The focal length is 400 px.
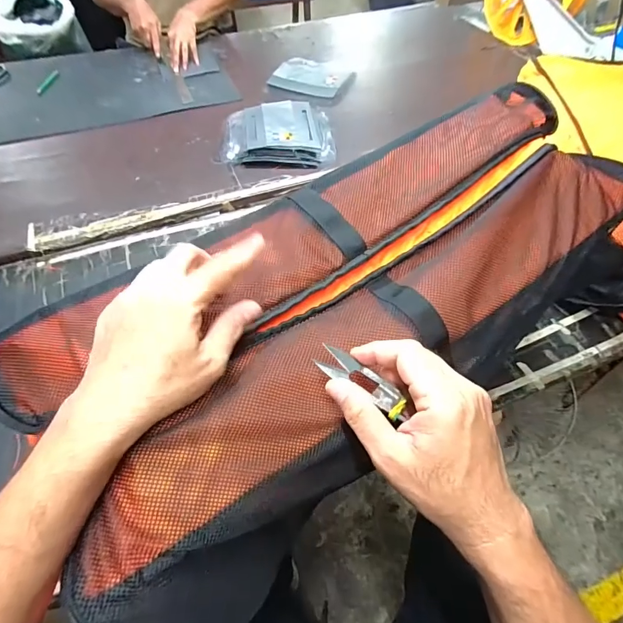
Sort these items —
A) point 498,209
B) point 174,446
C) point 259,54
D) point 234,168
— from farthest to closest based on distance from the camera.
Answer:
point 259,54 → point 234,168 → point 498,209 → point 174,446

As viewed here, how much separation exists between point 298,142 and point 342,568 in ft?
3.736

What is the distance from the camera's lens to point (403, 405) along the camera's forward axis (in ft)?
0.957

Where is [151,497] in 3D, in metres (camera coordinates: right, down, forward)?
(-0.110, 0.128, 0.272)

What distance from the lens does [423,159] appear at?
454 millimetres

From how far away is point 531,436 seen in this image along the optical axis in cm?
130.5

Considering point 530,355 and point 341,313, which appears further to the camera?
point 530,355

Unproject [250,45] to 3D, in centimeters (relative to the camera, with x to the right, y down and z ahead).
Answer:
(-20.5, -89.4, 133.3)

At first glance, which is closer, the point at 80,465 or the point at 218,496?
the point at 80,465

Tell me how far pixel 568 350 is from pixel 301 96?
0.982 m

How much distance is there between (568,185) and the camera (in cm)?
43.3

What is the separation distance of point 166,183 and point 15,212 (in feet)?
1.080

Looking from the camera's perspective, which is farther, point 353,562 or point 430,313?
point 353,562

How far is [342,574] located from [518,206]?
3.589 ft

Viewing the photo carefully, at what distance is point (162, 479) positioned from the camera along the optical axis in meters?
0.279

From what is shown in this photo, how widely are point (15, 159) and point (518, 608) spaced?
4.102ft

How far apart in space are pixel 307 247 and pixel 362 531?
3.367 feet

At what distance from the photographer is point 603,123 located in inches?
32.13

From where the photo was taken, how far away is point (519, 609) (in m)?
0.252

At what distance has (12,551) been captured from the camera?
222 mm

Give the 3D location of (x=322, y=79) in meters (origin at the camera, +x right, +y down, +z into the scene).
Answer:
(0.035, -0.707, 1.212)

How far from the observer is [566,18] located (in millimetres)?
1248

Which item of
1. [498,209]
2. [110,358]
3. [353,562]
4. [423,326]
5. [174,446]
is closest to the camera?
[110,358]
